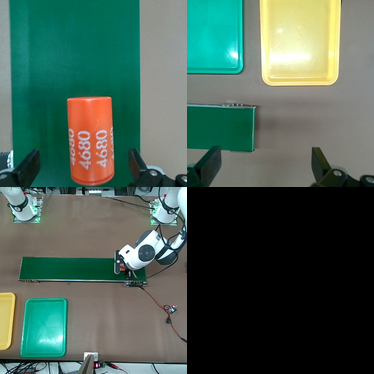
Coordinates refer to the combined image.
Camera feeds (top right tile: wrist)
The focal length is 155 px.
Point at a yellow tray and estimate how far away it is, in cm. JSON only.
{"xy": [300, 40], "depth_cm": 54.1}
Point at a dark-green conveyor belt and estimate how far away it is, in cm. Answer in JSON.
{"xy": [197, 126], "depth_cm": 51.0}
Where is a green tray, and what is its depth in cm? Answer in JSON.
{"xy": [205, 36], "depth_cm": 53.9}
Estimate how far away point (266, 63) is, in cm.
54.1
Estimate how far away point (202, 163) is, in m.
0.117
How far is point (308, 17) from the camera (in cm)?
53.1
